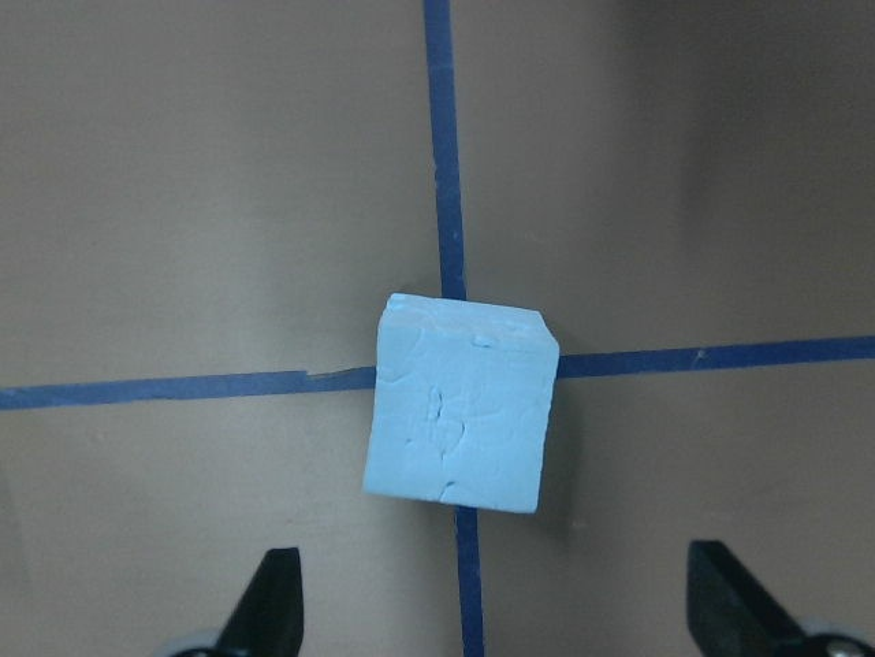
How far do I need to slide sideways to line up with the block (inches)?
Left by 0.2 in

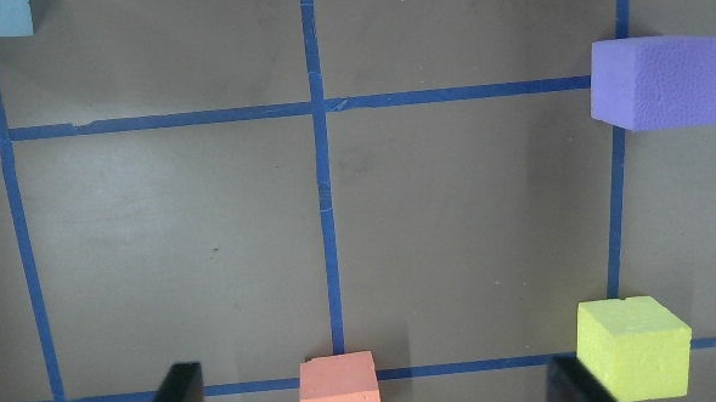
How far do I need to slide sideways to line up with the block at (633, 341)?
Options: left by 8.5 in | right by 8.5 in
right by 8.5 in

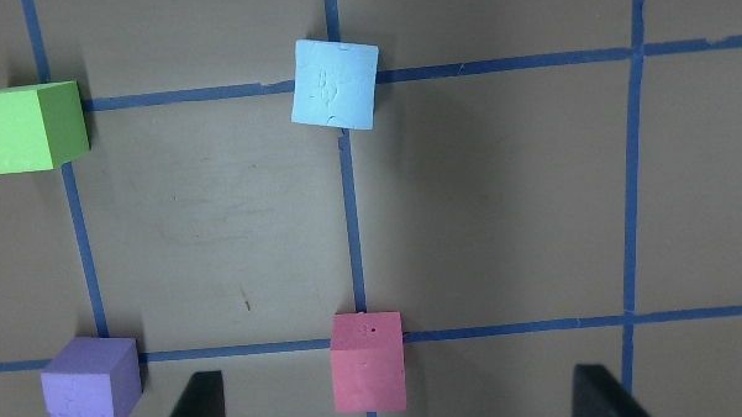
How far do I need to slide sideways to line up with the block at (21, 128)?
Options: right by 10.0 in | left by 10.0 in
left by 10.0 in

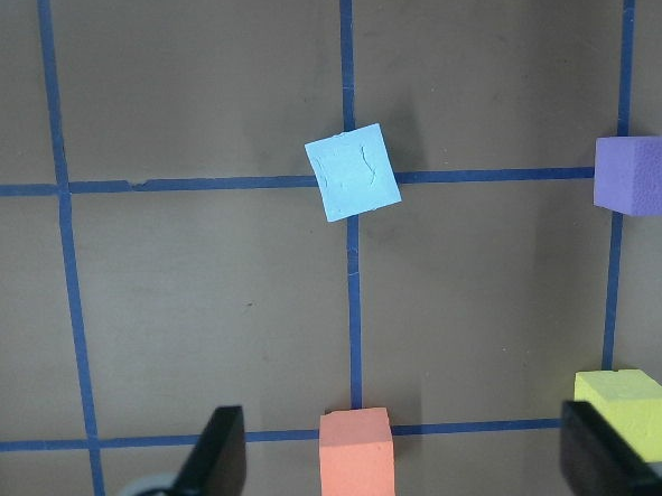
How far do I need to slide sideways to line up with the block at (647, 176)?
Options: right by 8.0 in | left by 8.0 in
right by 8.0 in

